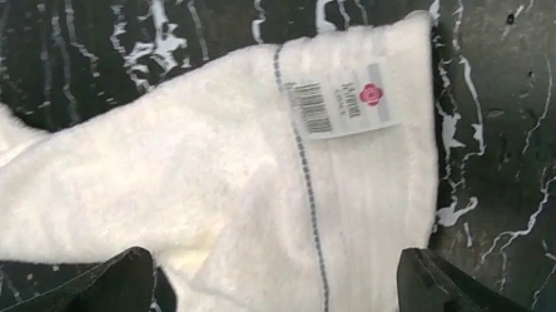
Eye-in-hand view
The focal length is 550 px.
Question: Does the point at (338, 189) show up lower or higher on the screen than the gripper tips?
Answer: The point at (338, 189) is higher in the picture.

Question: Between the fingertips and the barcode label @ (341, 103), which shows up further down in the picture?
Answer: The fingertips are further down in the picture.

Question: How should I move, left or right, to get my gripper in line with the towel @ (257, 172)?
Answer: Confirmed: left.

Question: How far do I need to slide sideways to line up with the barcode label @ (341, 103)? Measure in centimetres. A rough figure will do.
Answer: My estimate is 3cm right.

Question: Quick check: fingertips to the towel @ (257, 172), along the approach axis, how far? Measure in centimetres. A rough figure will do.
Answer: About 10cm, forward only.

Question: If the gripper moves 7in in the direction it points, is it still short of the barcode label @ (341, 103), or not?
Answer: No.

